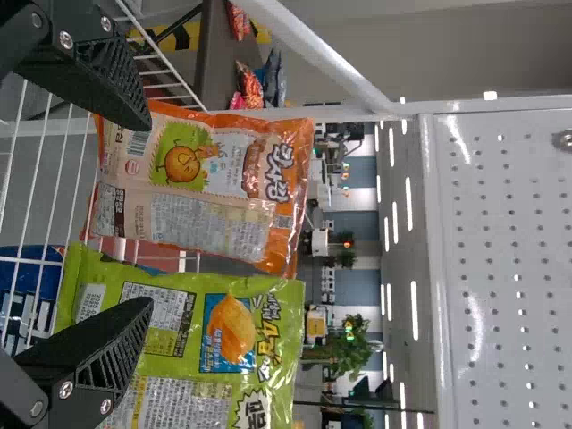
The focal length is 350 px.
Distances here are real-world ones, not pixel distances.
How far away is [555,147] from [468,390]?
0.255 meters

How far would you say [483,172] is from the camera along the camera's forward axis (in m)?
0.360

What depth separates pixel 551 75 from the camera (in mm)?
2075

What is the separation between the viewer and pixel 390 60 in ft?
6.574

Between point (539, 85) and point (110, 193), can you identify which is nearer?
point (110, 193)

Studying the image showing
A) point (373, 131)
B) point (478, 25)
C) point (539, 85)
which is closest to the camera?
point (478, 25)

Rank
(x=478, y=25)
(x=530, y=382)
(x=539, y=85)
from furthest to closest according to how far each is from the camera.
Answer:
(x=539, y=85)
(x=478, y=25)
(x=530, y=382)

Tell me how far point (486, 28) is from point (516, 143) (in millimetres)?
1813

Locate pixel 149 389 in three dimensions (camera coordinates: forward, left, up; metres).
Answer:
(0.301, 0.121, -0.153)

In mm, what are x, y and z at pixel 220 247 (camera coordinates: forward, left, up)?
(347, 69, -34)

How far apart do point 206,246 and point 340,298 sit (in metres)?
7.918

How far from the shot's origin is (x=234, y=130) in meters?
0.347

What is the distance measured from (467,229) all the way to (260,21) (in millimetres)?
270

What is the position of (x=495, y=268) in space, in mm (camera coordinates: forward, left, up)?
(339, -199, -55)

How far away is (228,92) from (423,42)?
1.179m

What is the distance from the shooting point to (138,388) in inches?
11.81

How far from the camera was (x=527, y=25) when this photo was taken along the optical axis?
1.734 meters

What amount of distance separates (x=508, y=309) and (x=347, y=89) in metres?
0.260

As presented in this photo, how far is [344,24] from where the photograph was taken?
5.892 feet

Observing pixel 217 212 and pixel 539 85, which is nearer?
pixel 217 212

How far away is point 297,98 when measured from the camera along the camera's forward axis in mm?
2372

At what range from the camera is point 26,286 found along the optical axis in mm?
341
